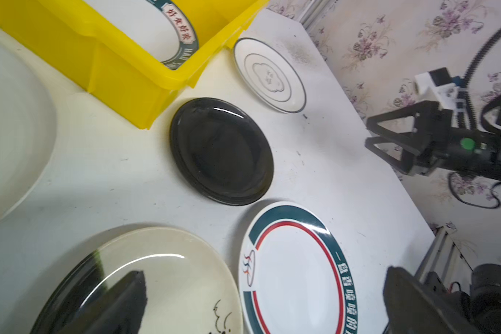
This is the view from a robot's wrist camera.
To get the yellow bin seen at (34, 16) over to the red-ringed plate seen at (295, 287), would it have to go right or left in the image?
right
In the image, is the red-ringed plate seen at (295, 287) down or up with respect to the yellow bin seen at (34, 16)?
down
